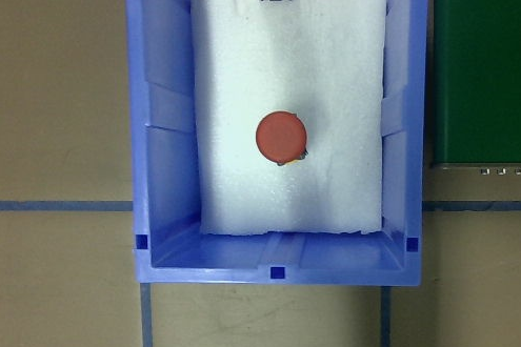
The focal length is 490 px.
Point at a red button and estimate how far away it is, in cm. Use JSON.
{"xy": [280, 133], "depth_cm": 35.8}
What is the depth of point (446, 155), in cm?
39.8
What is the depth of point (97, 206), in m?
0.474
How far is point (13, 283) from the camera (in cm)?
48.1
